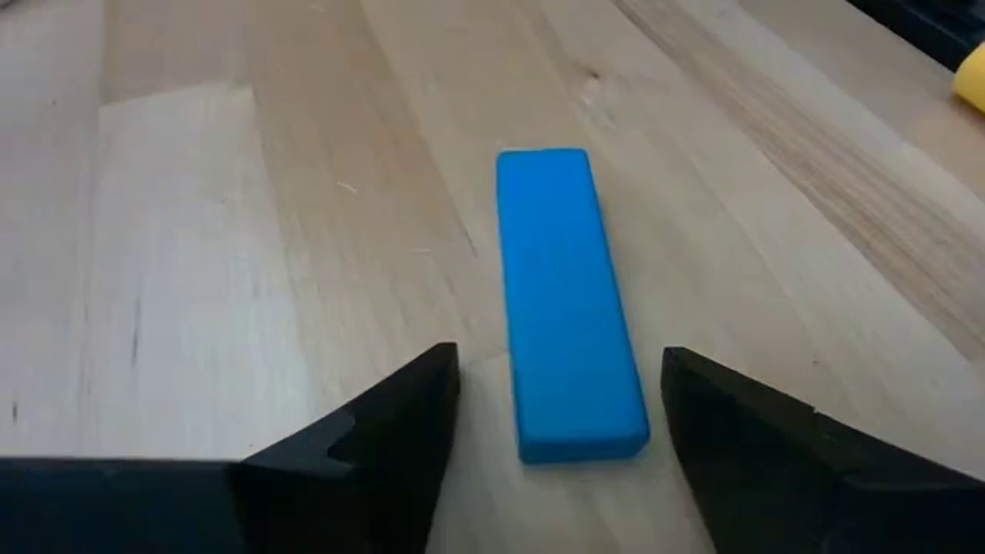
Is the long blue block seen at column 579, row 405's width under 60 millimeters?
yes
How far from the camera would you say the long blue block seen at column 579, row 405 is? Answer in a sentence.
The range from the camera to the long blue block seen at column 579, row 405 is 89 millimeters.
